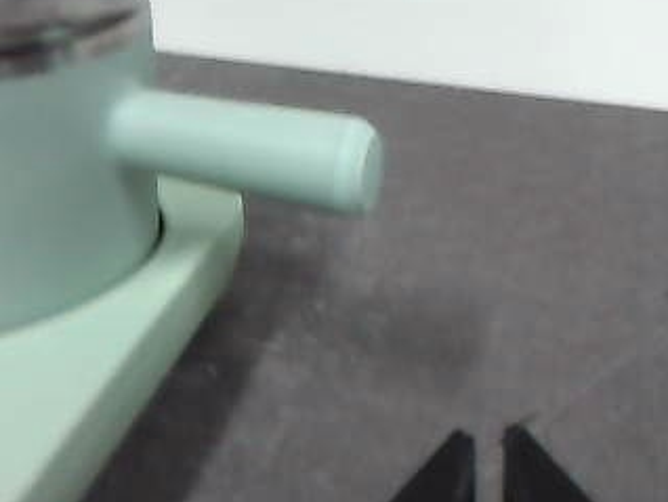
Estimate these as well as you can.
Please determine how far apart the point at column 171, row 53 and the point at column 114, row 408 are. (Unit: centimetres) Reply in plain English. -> Best guess: 50.4 cm.
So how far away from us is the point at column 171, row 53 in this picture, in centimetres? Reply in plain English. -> It's roughly 75.9 cm from the lens.
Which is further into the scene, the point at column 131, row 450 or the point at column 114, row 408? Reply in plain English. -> The point at column 131, row 450 is deeper.
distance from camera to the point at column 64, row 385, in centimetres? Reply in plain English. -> Roughly 29.1 cm from the viewpoint.
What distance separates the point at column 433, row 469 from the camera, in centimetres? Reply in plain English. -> Roughly 10.8 cm from the viewpoint.
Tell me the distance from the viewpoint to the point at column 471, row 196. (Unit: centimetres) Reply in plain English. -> Looks like 54.5 cm.
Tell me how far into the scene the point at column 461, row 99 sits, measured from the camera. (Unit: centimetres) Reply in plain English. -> Depth: 69.6 cm.
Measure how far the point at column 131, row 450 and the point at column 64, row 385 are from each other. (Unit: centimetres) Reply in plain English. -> ~6.7 cm
